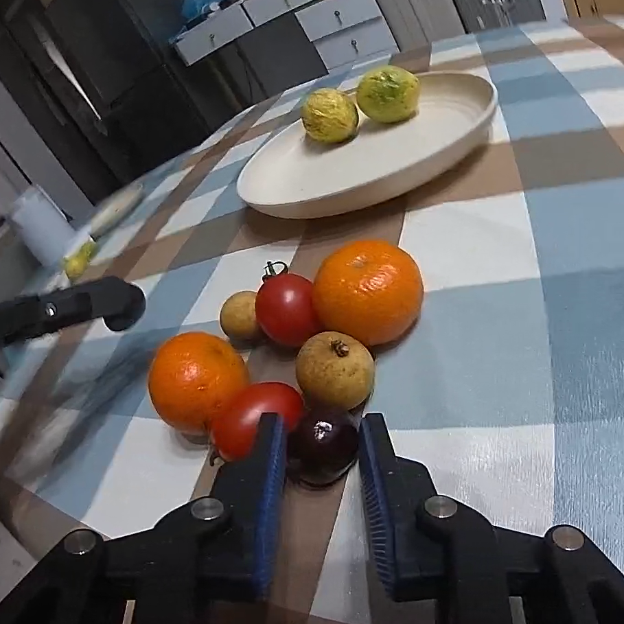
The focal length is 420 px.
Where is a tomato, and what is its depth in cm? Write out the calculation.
Pixel: (233, 428)
Edges: (212, 441), (298, 392)
Size in the image = √((298 − 212)² + (441 − 392)²) = 99 px
Real size ≈ 3.4 cm
Depth = focal length × real size / size in the image = 420 × 3.4 / 99 = 14.4 cm
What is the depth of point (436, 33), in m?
1.392
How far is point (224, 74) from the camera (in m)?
1.981
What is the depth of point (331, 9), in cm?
141.9
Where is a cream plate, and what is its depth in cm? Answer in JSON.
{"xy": [298, 178], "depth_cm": 31.6}
